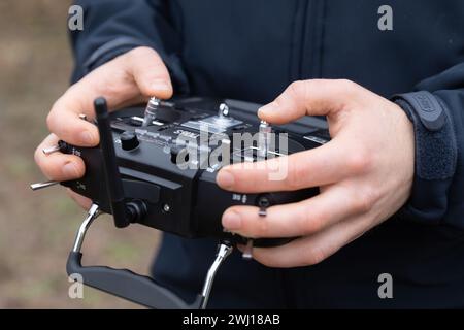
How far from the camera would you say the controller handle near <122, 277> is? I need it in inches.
Around 27.8 in.
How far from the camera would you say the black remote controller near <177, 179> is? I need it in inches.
Around 27.8 in.
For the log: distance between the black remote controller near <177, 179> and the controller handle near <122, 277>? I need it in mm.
Close to 72 mm.
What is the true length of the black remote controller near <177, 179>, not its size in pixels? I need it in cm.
18.7 cm or so.
